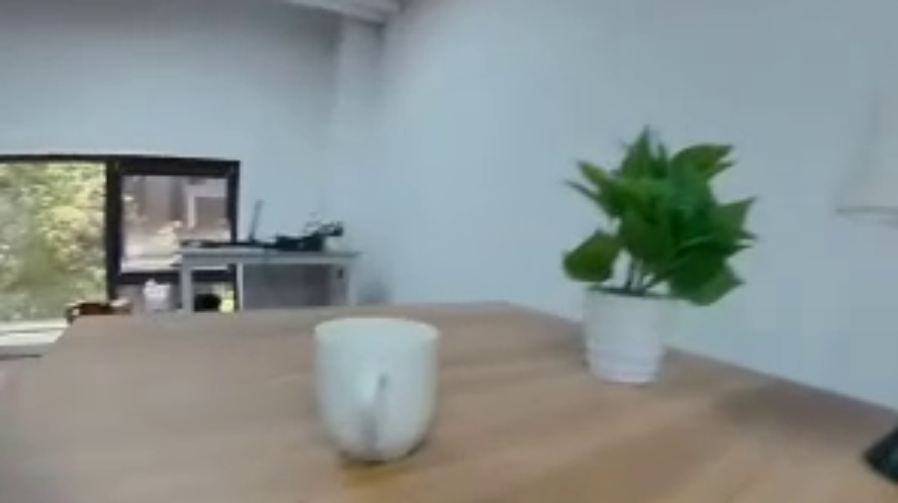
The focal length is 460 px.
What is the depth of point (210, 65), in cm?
278.9
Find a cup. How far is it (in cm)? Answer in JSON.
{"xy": [371, 365], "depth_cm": 25.9}
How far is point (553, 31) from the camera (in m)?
1.547
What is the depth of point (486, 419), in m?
0.374
